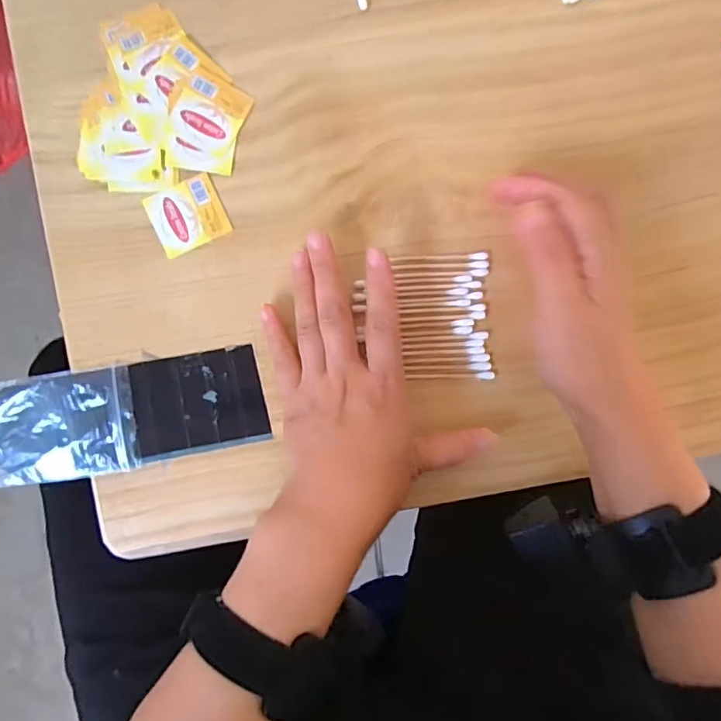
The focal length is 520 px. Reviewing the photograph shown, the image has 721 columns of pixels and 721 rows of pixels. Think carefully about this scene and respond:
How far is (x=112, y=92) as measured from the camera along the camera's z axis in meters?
0.30

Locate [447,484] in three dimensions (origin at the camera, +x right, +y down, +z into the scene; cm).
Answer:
(5.0, 7.1, 30.3)

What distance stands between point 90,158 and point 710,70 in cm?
38.2

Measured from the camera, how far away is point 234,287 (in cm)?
31.5

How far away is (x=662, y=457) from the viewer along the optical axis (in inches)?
9.33

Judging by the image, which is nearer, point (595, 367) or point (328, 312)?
point (595, 367)

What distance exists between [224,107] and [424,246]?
14.7cm

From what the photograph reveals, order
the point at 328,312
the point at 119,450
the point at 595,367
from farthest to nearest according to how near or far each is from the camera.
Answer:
the point at 119,450 > the point at 328,312 > the point at 595,367

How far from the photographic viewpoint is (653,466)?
0.23 meters

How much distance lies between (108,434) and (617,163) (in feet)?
1.15

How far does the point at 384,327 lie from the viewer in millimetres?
287

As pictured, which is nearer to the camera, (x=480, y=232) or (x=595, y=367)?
(x=595, y=367)

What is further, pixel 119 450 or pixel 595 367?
pixel 119 450

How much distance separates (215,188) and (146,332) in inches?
3.84

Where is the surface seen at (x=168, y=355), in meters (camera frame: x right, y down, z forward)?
(-0.118, -0.003, 0.316)

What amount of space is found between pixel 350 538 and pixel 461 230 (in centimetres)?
18.8

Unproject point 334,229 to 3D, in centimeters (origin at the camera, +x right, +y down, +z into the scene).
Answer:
(-1.6, -7.9, 30.9)

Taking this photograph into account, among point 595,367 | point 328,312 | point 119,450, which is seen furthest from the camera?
point 119,450

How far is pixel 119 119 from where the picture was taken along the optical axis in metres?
0.30

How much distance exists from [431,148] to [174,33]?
0.17 m

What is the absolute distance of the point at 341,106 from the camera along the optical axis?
0.999ft

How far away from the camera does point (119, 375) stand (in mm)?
313

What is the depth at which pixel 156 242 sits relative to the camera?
0.31 meters
